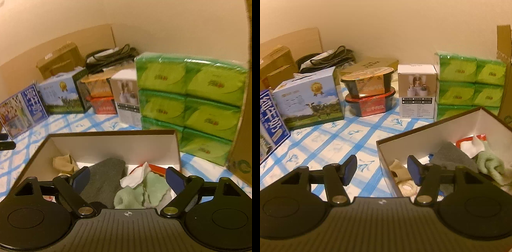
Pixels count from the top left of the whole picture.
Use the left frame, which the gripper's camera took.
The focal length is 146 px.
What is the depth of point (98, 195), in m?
0.280
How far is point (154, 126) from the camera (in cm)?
40.8
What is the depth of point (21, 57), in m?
1.028
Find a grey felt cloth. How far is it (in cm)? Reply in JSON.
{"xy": [105, 178], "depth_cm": 31.4}
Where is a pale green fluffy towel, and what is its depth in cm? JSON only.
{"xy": [143, 191], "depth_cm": 27.3}
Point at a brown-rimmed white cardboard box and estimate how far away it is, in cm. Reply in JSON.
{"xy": [113, 144], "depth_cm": 34.9}
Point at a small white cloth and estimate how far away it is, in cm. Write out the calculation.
Location: (135, 177)
Edge pixels: (122, 187), (149, 166)
Span in pixels = √((149 - 122)² + (187 - 166)²) = 34 px
Real span ≈ 7.3 cm
Depth = focal length · real span / span in pixels = 146 · 7.3 / 34 = 31.3 cm
